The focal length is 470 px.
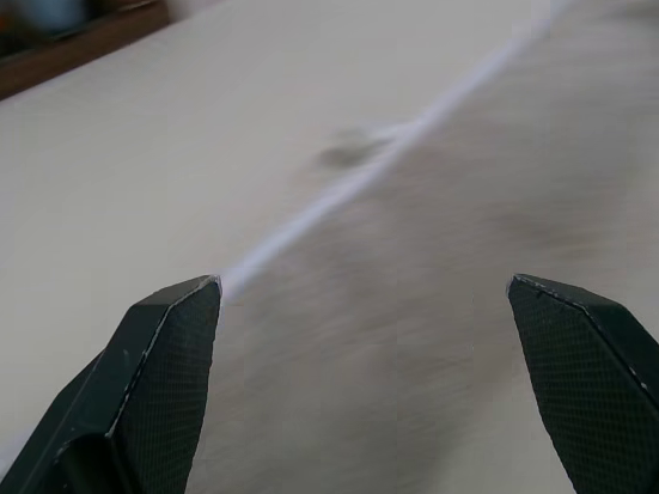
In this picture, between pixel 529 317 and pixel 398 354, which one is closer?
pixel 529 317

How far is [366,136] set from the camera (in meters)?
0.242

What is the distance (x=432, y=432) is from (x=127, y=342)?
85mm

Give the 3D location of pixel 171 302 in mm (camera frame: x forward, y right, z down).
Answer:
(76, -26, 9)

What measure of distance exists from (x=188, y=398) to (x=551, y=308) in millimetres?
66

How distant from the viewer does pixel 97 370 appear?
0.206 ft

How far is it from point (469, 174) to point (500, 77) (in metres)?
0.089

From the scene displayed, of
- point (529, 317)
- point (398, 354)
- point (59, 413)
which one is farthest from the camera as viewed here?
point (398, 354)

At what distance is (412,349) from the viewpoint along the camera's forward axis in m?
0.143

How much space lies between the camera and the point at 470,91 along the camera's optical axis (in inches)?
10.03

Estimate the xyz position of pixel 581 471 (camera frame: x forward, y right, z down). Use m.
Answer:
(0.074, 0.040, 0.036)

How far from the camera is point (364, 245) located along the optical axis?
0.598ft

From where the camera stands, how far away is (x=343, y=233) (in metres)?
0.191

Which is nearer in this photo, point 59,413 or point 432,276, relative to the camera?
point 59,413

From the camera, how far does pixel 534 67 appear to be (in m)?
0.263

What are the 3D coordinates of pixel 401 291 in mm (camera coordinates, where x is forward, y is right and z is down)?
(161, 24, 15)

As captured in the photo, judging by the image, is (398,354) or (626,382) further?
(398,354)

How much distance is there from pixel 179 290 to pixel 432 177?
0.146 meters

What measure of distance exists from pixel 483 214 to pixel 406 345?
0.231 feet

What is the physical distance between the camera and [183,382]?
7.5 centimetres

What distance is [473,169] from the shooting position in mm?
209

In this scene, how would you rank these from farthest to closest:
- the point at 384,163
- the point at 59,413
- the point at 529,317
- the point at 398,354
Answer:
the point at 384,163 → the point at 398,354 → the point at 529,317 → the point at 59,413

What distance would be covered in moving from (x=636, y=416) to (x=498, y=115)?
0.199m
